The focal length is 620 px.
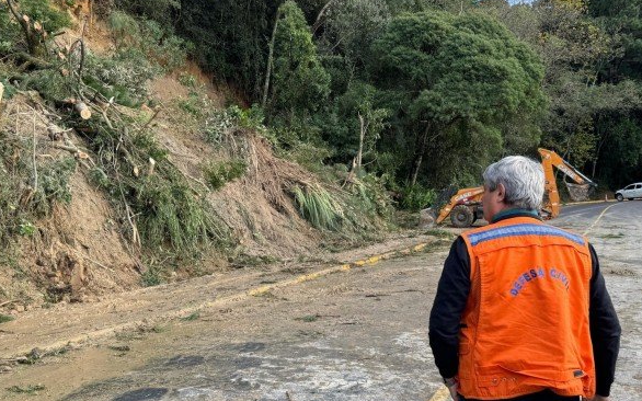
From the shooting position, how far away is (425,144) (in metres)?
25.2

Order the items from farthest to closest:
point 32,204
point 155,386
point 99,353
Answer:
1. point 32,204
2. point 99,353
3. point 155,386

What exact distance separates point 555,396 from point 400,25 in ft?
72.9

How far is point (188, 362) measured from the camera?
5.92 meters

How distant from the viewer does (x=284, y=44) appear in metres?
20.4

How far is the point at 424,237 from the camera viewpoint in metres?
18.1

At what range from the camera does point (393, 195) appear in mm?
23572

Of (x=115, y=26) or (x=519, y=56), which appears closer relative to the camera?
(x=115, y=26)

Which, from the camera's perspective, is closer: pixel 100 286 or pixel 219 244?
pixel 100 286

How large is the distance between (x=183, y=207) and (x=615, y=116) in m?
52.2

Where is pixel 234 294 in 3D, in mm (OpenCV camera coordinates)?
(-1258, 1373, 9172)

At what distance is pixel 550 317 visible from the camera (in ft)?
7.69

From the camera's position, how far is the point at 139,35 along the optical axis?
1731cm

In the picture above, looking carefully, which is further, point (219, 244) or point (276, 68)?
point (276, 68)

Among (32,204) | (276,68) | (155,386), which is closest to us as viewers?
(155,386)

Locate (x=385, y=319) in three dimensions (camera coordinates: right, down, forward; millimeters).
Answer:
(802, 1483, 7740)

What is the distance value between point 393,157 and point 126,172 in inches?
545

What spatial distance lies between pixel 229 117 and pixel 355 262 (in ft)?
16.3

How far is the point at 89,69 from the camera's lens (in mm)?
11844

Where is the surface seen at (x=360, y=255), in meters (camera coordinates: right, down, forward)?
(0.89, 1.23, 13.75)

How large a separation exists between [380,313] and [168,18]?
45.7ft

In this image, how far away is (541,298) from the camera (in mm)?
2338

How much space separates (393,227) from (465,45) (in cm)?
796
